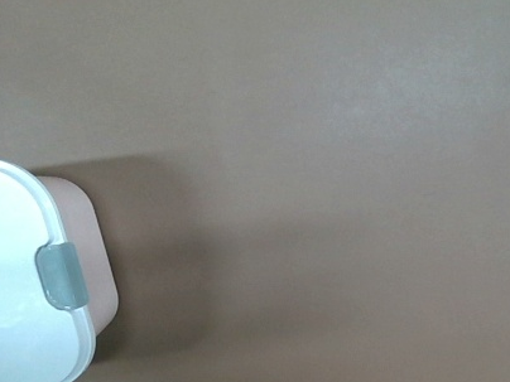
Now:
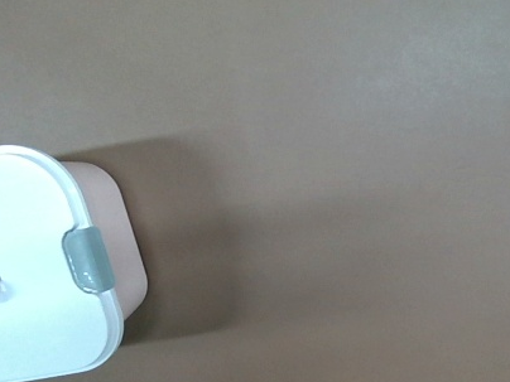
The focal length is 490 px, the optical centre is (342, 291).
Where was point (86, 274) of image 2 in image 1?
[59, 290]
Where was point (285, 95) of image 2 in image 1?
[264, 118]
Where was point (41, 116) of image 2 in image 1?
[13, 130]
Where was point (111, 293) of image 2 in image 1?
[84, 309]
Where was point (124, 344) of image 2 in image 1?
[94, 362]
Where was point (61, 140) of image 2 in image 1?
[33, 154]
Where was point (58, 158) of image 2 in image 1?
[33, 172]
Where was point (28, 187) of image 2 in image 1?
[1, 200]
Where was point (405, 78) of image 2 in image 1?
[380, 107]
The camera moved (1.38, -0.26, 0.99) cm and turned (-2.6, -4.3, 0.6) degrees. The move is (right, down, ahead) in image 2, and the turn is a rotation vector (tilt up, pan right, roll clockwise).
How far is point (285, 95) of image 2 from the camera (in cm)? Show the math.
Match in image 1: (264, 118)
Lens distortion: small
Corrected for the turn = (264, 118) rotated by (2.6, 4.3, -0.6) degrees = (298, 95)
Disparity in x = 298 - 285 = 13 px
Pixels from centre = 298 - 342 = -44 px
Depth = (focal length · move right - pixels from centre · move ahead) / disparity = (490 · 1.38 - (-44) · 0.99) / 13 = (676.2 - (-43.56)) / 13 = 719.76 / 13 = 55.4 cm
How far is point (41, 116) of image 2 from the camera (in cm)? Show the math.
Match in image 1: (13, 130)
Lens distortion: too large to triangulate
Estimated depth ≈ 57.9 cm
